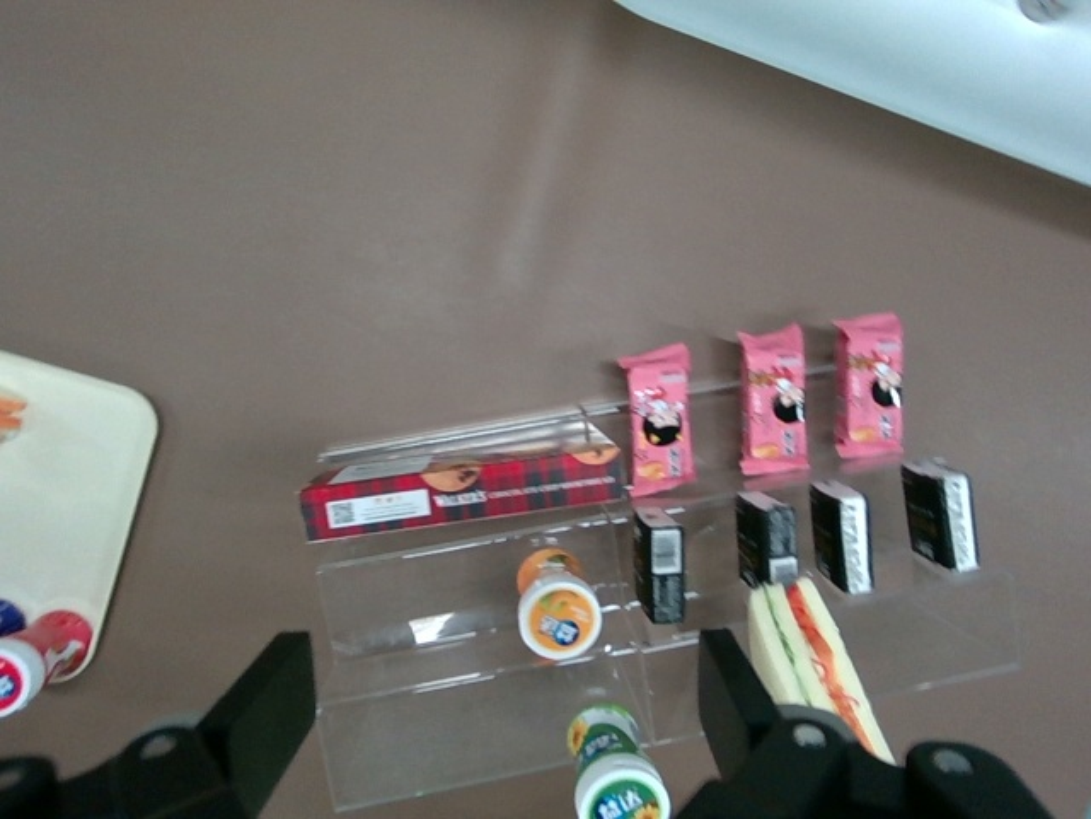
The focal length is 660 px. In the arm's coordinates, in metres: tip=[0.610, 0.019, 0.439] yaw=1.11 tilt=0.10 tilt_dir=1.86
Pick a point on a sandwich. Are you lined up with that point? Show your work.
Sandwich: at (802, 661)
Spot straight below the gripper: (508, 455)
Error right in the picture ≈ 0.190 m
Error up in the picture ≈ -0.132 m
Picture right, in the arm's axes = (cos(yaw), sin(yaw)) = (cos(1.11), sin(1.11)) = (0.445, 0.896)
Picture up, in the arm's axes = (-sin(yaw), cos(yaw)) = (-0.896, 0.445)
Move = error right × picture right + error up × picture up = 0.190 × (0.445, 0.896) + (-0.132) × (-0.896, 0.445) = (0.203, 0.112) m
Goal = tip + move = (0.610, 0.019) + (0.203, 0.112) = (0.813, 0.131) m
Length of the move = √(0.203² + 0.112²) = 0.232 m
Lined up (within 0.02 m)? 0.232 ≥ 0.02, so no
